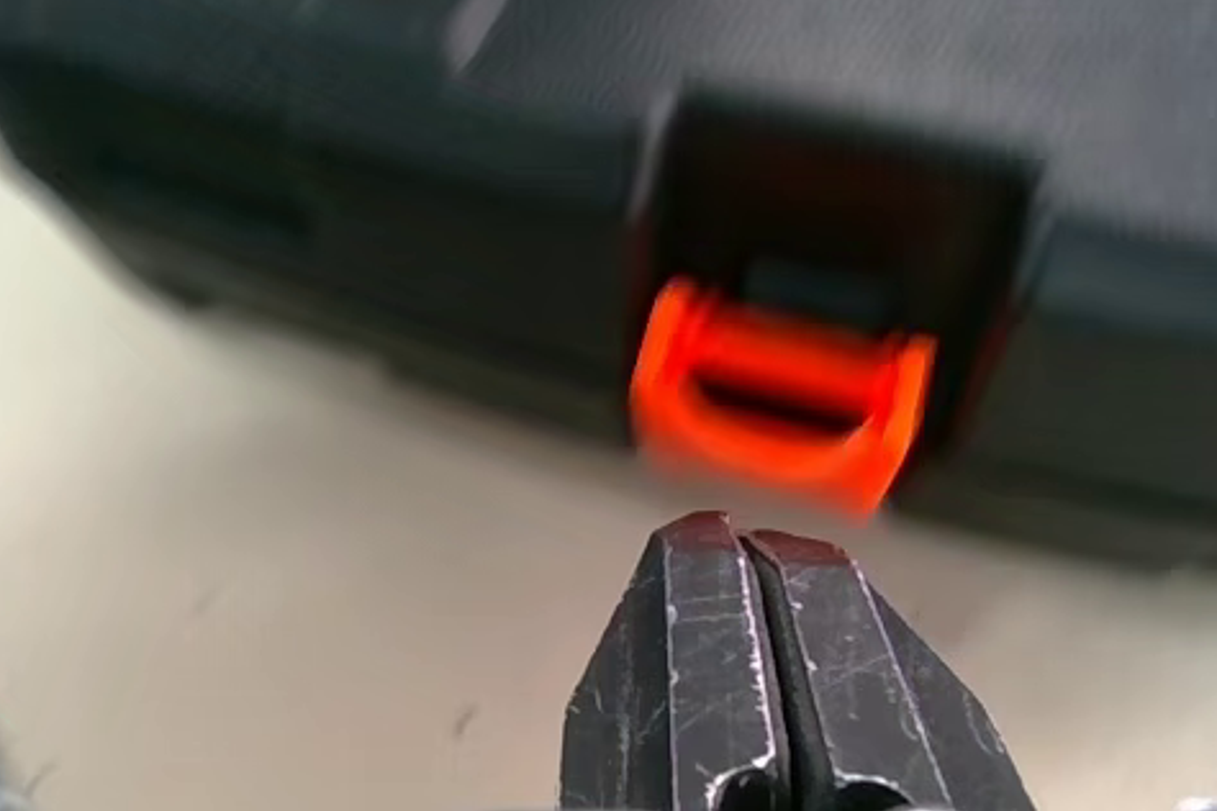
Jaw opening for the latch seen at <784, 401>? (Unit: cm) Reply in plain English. To fit around the latch seen at <784, 401>, the fingers should spread 1.7 cm.
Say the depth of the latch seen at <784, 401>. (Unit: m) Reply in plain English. The camera sees the latch seen at <784, 401> at a depth of 0.109 m.
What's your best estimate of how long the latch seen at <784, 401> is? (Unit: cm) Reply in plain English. A ruler laid along the latch seen at <784, 401> would read about 3.1 cm.
